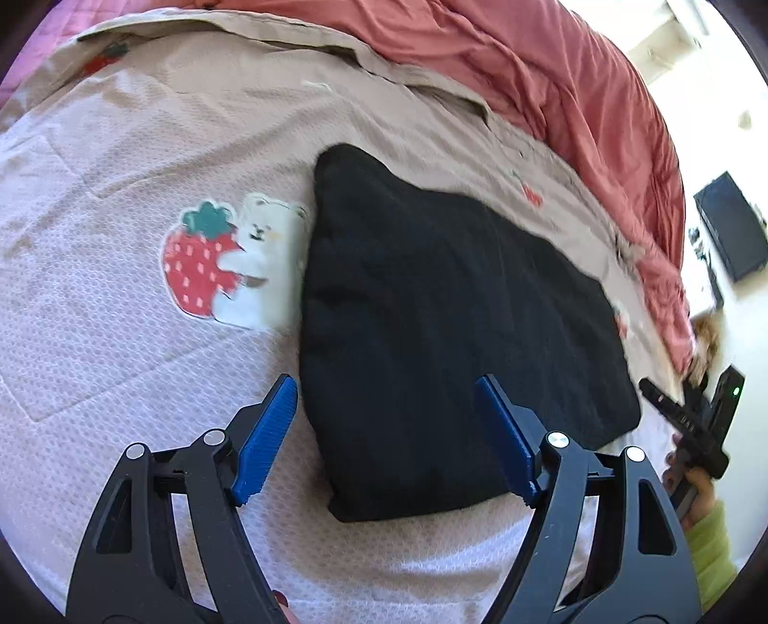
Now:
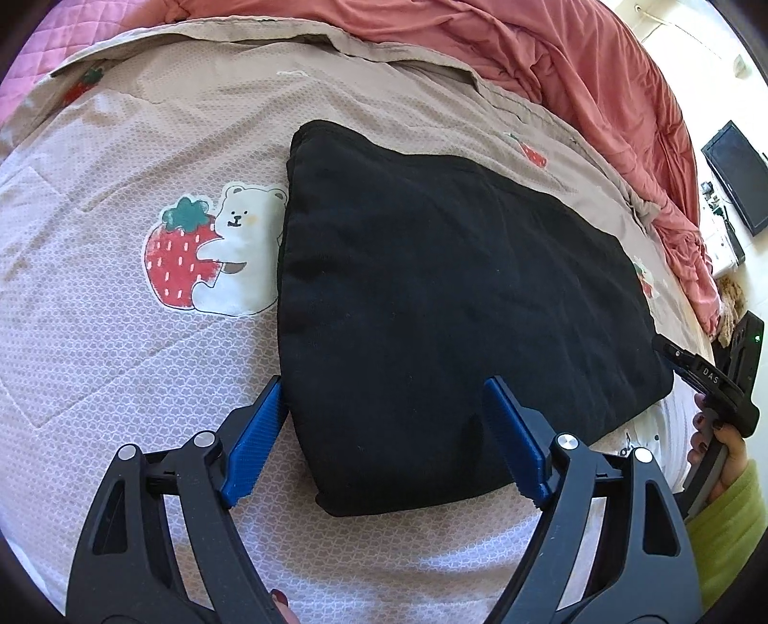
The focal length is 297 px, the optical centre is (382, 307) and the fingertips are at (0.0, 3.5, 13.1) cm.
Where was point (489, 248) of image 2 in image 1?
[488, 288]
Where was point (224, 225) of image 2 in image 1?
[246, 237]
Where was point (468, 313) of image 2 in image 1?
[466, 346]
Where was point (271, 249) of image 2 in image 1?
[292, 268]
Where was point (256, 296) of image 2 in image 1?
[276, 314]
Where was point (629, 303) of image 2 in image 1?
[605, 343]
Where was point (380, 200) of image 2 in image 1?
[395, 232]
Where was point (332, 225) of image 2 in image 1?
[353, 253]
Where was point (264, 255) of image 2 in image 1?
[285, 273]
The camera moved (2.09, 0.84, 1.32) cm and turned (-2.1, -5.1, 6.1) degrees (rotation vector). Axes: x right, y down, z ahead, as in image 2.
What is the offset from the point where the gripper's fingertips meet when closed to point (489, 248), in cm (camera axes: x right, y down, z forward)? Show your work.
Same point in image 1: (488, 288)
Lens distortion: small
With the camera's turn undone = (488, 288) rotated by (2.1, 5.1, -6.1) degrees = (516, 263)
Disparity in x = 516 - 489 = 27 px
Pixels from centre = 516 - 382 = 134 px
Depth = (focal length * move right - pixels from centre * move ahead) / disparity = (297 * 2.09 - 134 * 1.32) / 27 = (620.73 - 176.88) / 27 = 443.85 / 27 = 16.4 cm
Right of the camera ≈ 6.2 cm
Down from the camera ≈ -3.5 cm
From the fingertips = (right, down, depth) - fingertips = (6.2, -3.5, 16.4) - (0.0, 3.5, 13.1) = (6.2, -7.0, 3.3) cm
Between the fingers? no
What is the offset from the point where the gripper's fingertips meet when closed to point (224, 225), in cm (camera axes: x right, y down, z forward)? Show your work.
Same point in image 1: (246, 237)
Lens distortion: too large to triangulate
Estimated depth ≈ 14.5 cm
Right of the camera ≈ -8.9 cm
Down from the camera ≈ -4.6 cm
From the fingertips = (right, down, depth) - fingertips = (-8.9, -4.6, 14.5) - (0.0, 3.5, 13.1) = (-8.9, -8.1, 1.4) cm
Between the fingers? no
